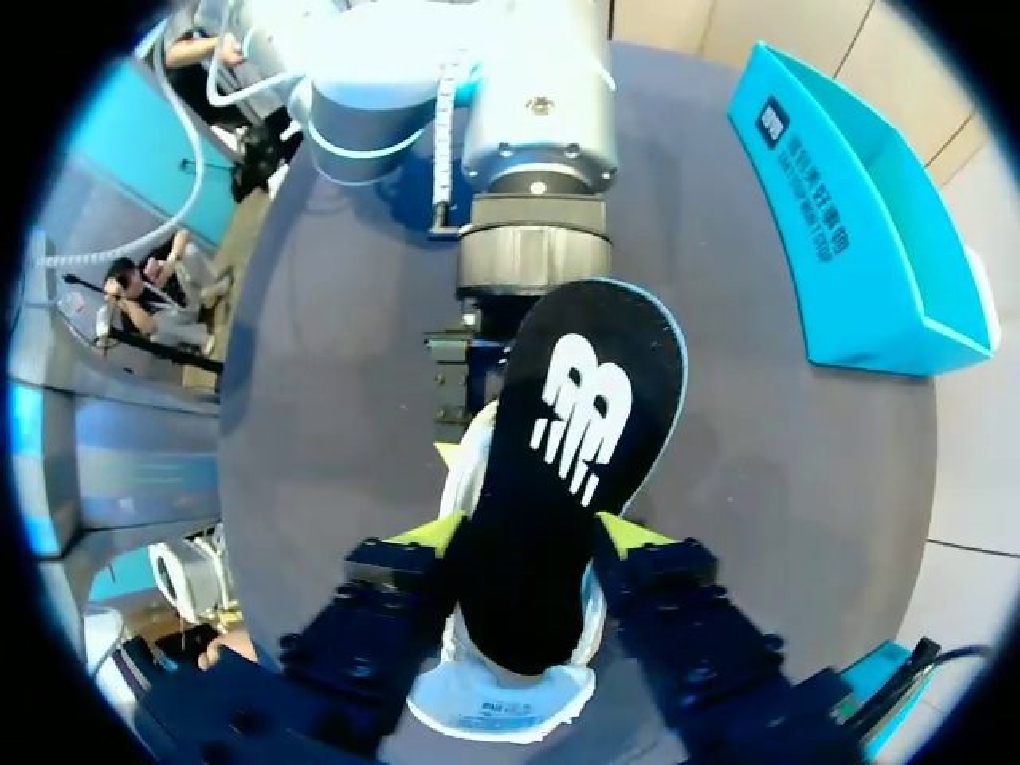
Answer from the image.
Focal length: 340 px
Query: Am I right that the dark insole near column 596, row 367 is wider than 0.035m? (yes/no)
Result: Yes.
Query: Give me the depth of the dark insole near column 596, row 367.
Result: 10.3cm.
